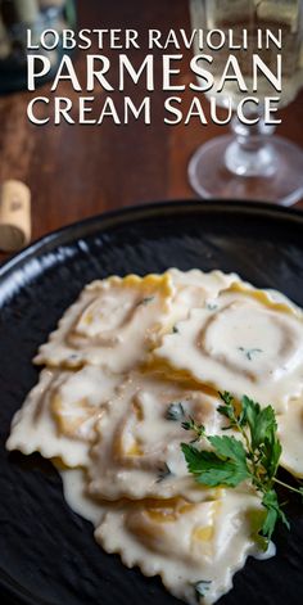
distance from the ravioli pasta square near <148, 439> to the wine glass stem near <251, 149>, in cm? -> 29 centimetres
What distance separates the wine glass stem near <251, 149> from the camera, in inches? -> 35 inches
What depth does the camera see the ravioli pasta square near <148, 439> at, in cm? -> 65 centimetres
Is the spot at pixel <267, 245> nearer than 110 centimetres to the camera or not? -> Yep
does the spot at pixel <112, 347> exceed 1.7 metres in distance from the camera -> Nope
